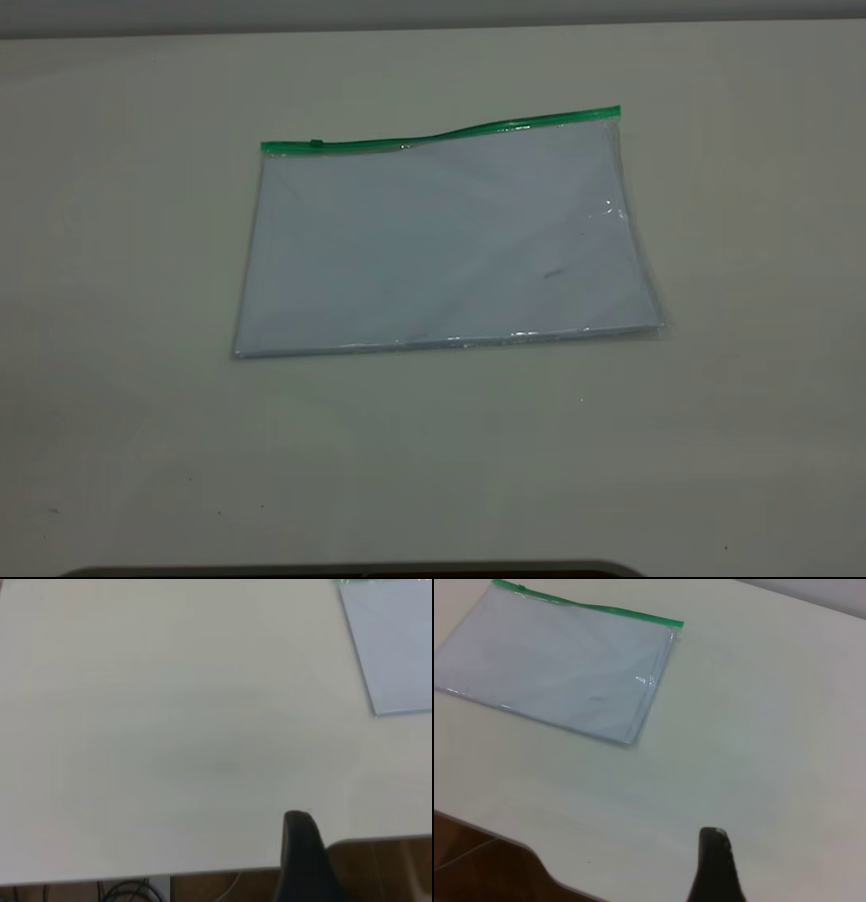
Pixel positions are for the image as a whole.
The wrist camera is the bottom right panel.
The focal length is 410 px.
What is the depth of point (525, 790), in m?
0.490
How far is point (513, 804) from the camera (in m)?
0.479
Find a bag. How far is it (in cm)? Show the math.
Position in the image: (561, 673)
Edges: (457, 626), (658, 685)
Size in the image = √((658 − 457)² + (685 − 626)²) = 209 px
True size ≈ 31.0 cm
Distance = focal length × true size / size in the image = 410 × 31.0 / 209 = 60.8 cm
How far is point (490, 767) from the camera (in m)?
0.502
